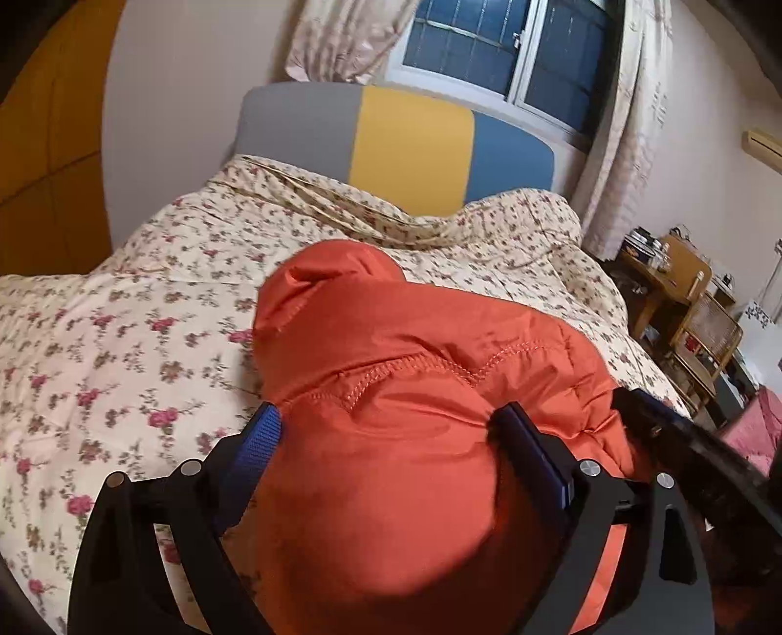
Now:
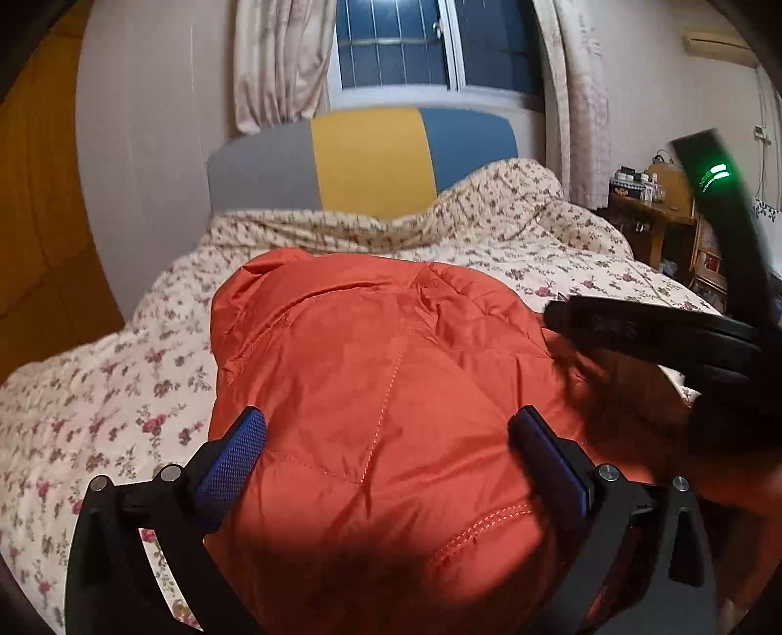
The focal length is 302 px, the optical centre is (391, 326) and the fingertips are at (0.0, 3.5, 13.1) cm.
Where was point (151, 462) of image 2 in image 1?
[164, 466]
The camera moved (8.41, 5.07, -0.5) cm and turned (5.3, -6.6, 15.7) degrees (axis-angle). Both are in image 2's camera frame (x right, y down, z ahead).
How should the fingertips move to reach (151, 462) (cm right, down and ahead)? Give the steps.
Match in image 1: (164, 466)
Lens distortion: too large to triangulate
Estimated depth ≈ 17.3 cm
Right of the camera ≈ -20.2 cm
Down from the camera ≈ 11.4 cm
From the fingertips = (right, down, depth) − fingertips = (-20.2, 11.4, 17.3) − (0.0, 3.5, 13.1) = (-20.2, 7.9, 4.2) cm
Would the fingertips close on that exact spot? no
